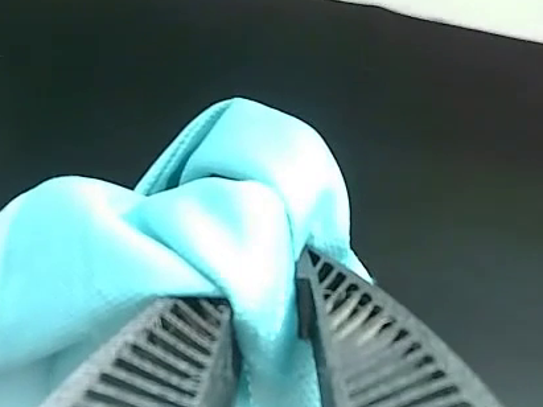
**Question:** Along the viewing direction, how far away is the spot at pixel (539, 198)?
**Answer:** 40.7 cm.

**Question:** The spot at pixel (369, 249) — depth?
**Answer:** 37.9 cm.

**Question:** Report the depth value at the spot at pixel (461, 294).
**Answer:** 37.6 cm.

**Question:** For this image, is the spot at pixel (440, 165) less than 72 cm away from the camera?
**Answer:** Yes.

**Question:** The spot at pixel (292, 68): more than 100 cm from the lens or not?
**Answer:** No.

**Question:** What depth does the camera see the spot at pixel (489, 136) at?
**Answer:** 42.0 cm.

